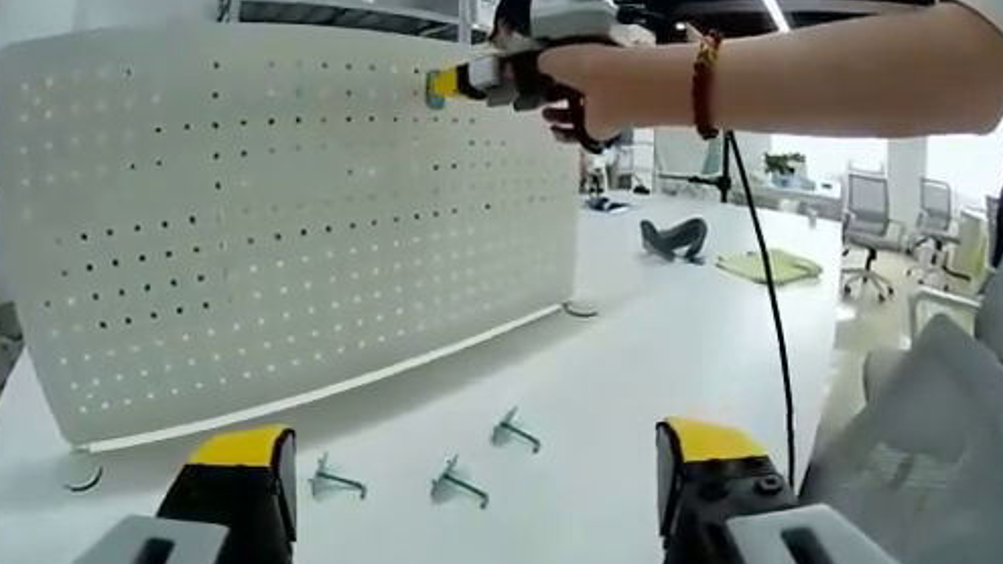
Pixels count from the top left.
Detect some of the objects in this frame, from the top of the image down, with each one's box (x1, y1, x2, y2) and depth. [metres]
1. beaded bracelet: [692, 30, 723, 140]; 0.207 m
2. potted plant: [763, 152, 806, 189]; 3.153 m
3. black curved object: [640, 217, 709, 264]; 0.932 m
4. green cloth: [717, 250, 822, 286]; 0.768 m

